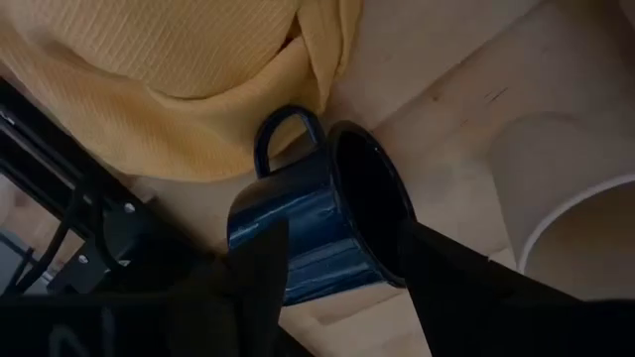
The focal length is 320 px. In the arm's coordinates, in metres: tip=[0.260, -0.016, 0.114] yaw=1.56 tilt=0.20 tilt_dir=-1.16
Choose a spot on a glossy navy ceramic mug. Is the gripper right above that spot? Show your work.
Glossy navy ceramic mug: at (338, 194)
Spot straight below the gripper: (368, 138)
Gap right in the picture ≈ -0.009 m
Gap up in the picture ≈ -0.007 m
Picture right, in the arm's axes = (cos(yaw), sin(yaw)) = (cos(1.56), sin(1.56)) = (0.011, 1.000)
Picture up, in the arm's axes = (-sin(yaw), cos(yaw)) = (-1.000, 0.011)
Move = gap right × picture right + gap up × picture up = -0.009 × (0.011, 1.000) + (-0.007) × (-1.000, 0.011) = (0.007, -0.009) m
Target = tip + move = (0.260, -0.016) + (0.007, -0.009) = (0.267, -0.025) m
Distance to move = √(0.007² + (-0.009)²) = 0.011 m
Lined up (within 0.02 m)? 0.011 < 0.02, so yes
